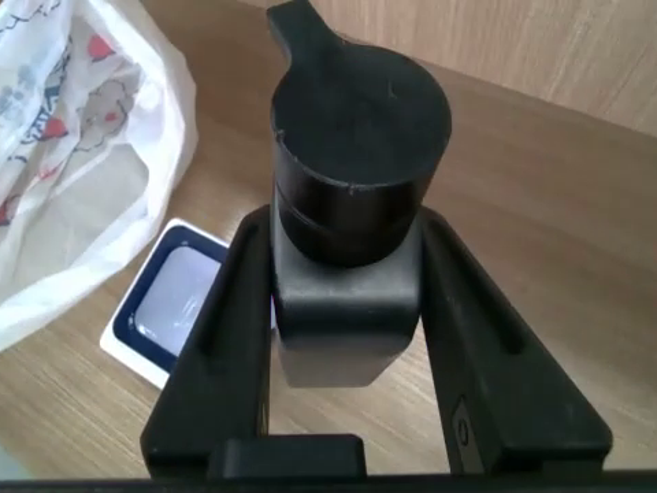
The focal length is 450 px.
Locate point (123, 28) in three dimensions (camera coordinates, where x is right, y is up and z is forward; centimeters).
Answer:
(-16.6, 17.7, 35.1)

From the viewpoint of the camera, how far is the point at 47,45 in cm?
39.5

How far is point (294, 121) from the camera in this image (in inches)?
2.99

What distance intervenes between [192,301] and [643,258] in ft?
1.090

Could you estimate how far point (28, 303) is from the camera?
0.301 meters

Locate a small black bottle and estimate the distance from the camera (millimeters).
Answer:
(364, 123), 76 millimeters

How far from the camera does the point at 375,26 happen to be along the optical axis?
42.7cm

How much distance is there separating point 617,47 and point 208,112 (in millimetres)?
347

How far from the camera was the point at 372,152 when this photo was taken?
2.91 inches

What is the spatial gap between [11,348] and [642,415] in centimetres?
47.4

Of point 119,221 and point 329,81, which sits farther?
point 119,221

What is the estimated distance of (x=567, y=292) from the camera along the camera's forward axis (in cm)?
34.2

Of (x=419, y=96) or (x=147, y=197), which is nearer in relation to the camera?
(x=419, y=96)

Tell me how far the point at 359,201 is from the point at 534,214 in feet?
1.100

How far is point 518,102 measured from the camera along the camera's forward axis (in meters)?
0.410

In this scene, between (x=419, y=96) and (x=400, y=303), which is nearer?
(x=419, y=96)

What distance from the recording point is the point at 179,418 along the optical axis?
70mm

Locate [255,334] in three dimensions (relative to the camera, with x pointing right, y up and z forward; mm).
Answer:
(-14, -17, 85)
